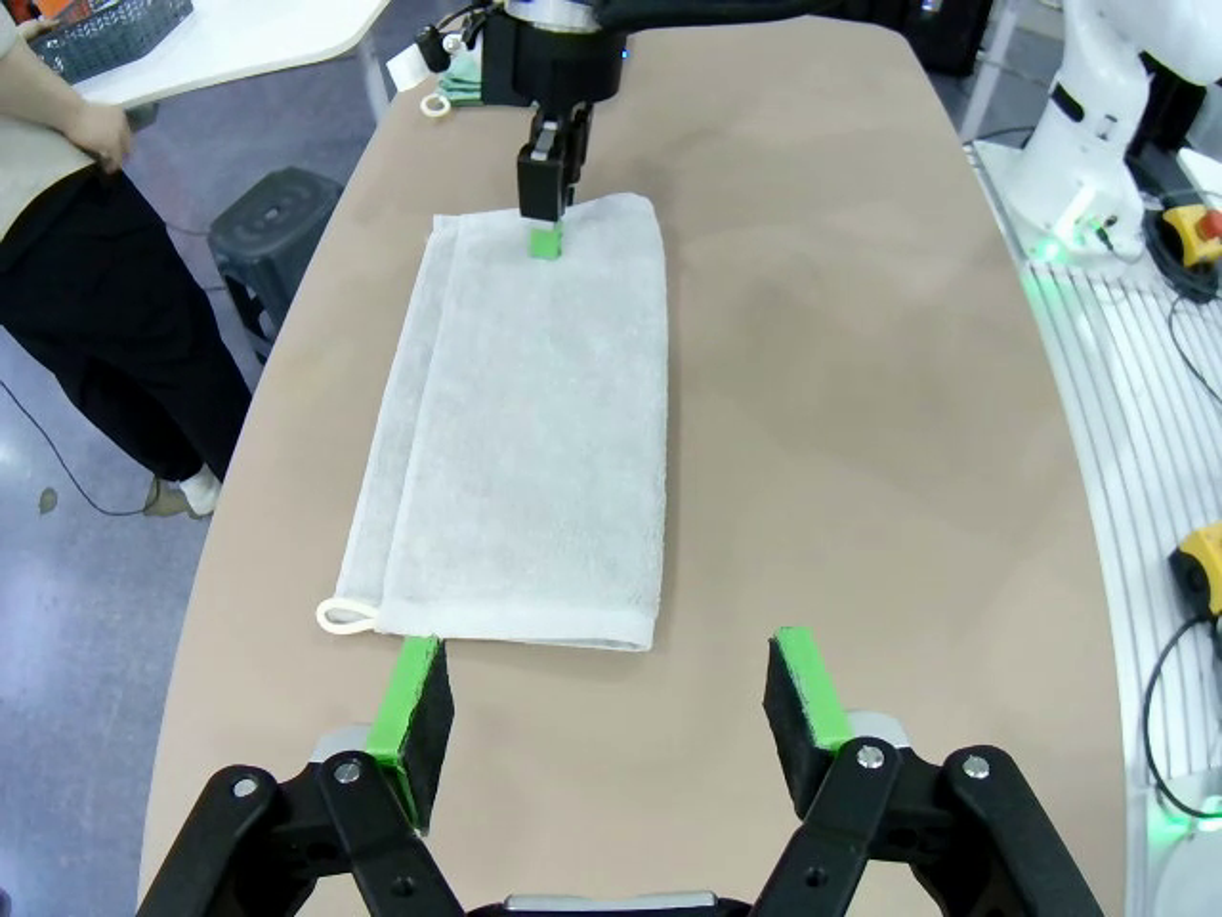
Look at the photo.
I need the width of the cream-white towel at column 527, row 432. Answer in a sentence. The span of the cream-white towel at column 527, row 432 from edge to edge is 19.0 centimeters.
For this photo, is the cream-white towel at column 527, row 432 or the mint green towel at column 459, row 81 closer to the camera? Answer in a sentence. Looking at the cream-white towel at column 527, row 432 and the mint green towel at column 459, row 81, what sits nearer the lens is the cream-white towel.
